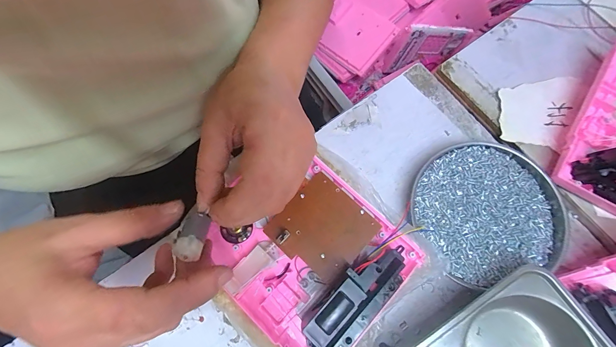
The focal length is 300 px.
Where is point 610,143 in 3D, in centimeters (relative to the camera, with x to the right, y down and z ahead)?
(28.6, -2.9, 28.4)

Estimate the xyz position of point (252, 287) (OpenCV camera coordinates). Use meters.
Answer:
(-0.046, 0.095, 0.251)

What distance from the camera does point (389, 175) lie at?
313 mm

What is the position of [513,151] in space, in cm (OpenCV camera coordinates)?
(20.2, -2.1, 29.5)

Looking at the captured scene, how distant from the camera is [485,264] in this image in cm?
26.5

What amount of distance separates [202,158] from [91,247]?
0.256 ft

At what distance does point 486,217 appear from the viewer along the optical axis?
11.10 inches

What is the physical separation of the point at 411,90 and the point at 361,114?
2.60 inches

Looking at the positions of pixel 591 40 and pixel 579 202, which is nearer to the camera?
pixel 579 202

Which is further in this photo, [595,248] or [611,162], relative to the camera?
[595,248]

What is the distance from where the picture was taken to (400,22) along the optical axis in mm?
726

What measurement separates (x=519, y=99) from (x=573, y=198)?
11.1 centimetres

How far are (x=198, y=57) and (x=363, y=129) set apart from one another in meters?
0.180

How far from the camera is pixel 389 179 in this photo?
0.312 m

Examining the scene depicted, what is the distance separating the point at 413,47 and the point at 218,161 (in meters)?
0.604

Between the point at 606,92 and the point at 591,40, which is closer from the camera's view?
the point at 606,92

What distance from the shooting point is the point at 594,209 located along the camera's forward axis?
0.284 meters

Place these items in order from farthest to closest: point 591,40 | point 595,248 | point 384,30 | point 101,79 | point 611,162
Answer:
point 384,30 → point 591,40 → point 595,248 → point 611,162 → point 101,79

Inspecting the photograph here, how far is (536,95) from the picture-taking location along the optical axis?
321 mm

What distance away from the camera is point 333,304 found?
0.213 meters

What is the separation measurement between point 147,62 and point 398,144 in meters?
0.242

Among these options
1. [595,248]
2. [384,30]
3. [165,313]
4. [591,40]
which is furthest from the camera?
[384,30]

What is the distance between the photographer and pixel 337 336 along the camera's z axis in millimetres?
222
